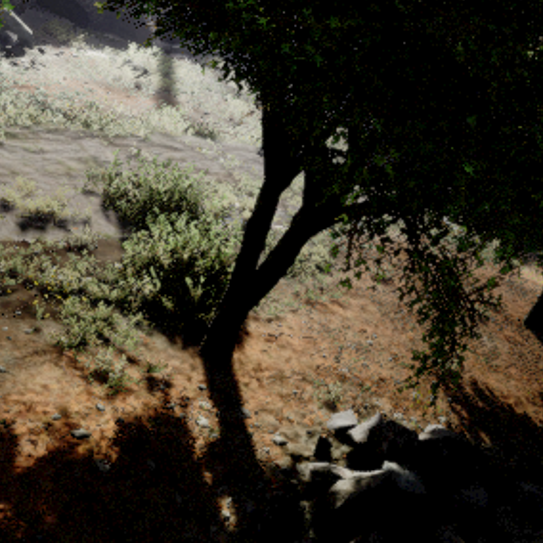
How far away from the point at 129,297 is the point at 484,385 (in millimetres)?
5056

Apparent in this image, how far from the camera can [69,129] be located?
11430mm

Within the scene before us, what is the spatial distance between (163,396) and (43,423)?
1128 millimetres

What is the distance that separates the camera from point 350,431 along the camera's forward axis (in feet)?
20.2

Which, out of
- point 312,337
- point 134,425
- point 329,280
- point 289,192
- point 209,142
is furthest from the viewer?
point 209,142

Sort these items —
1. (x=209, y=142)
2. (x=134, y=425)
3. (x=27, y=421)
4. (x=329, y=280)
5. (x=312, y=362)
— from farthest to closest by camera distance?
(x=209, y=142) → (x=329, y=280) → (x=312, y=362) → (x=134, y=425) → (x=27, y=421)

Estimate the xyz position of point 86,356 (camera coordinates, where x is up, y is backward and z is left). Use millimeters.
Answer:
(-881, -6229, 1804)

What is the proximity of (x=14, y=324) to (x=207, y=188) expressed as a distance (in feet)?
18.1

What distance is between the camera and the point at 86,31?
1786 centimetres

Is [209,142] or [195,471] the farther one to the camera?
[209,142]

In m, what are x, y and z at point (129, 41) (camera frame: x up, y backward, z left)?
(5.85, -17.00, 3.58)

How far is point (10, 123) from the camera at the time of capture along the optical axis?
417 inches

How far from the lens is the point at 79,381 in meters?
5.83

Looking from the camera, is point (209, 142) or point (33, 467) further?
point (209, 142)

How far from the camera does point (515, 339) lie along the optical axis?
1036cm

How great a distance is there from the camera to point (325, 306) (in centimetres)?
896

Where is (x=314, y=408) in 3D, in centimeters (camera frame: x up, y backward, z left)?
(-155, -668, -50)

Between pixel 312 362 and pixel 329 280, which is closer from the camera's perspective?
pixel 312 362

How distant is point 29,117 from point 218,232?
15.3ft

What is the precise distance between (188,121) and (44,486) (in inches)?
410

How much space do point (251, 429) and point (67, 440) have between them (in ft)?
5.67

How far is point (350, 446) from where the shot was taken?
20.5 ft

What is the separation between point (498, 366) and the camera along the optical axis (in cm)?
913
